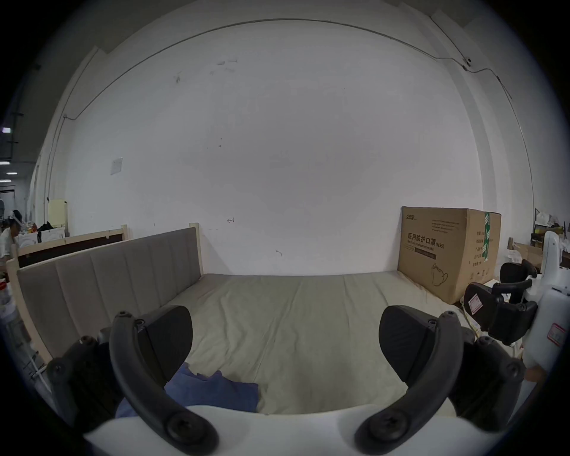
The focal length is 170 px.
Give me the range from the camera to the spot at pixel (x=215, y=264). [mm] 1153 millimetres
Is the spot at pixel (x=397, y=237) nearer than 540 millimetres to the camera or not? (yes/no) no
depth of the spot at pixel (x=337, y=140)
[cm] 103.0 centimetres
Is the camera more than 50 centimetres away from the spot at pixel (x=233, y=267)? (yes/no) yes
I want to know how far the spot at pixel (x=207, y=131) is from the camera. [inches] 41.1 inches
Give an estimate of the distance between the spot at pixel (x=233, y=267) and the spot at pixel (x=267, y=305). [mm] 503 millimetres
